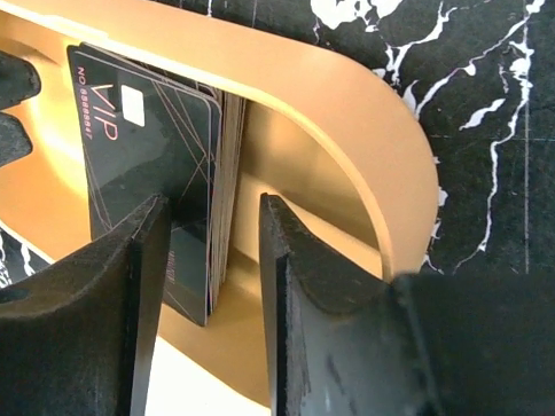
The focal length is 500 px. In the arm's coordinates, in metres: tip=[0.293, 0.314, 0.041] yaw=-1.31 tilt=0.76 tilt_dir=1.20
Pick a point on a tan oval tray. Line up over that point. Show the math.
Tan oval tray: pixel (336, 152)
Spot straight below the gripper: (212, 204)
Error right in the image ≈ 0.046 m
Error up in the image ≈ 0.037 m
Image right, in the arm's axes = (cos(yaw), sin(yaw)) = (cos(-1.31), sin(-1.31)) = (0.258, -0.966)
Image up, in the arm's axes = (-sin(yaw), cos(yaw)) = (0.966, 0.258)
Move = error right * image right + error up * image up = 0.046 * (0.258, -0.966) + 0.037 * (0.966, 0.258) = (0.048, -0.035) m
New position = tip + move = (0.293, 0.314) + (0.048, -0.035) = (0.341, 0.279) m
Distance to move = sqrt(0.048^2 + (-0.035)^2) = 0.059 m
Already lined up (within 0.02 m)? 0.059 >= 0.02, so no
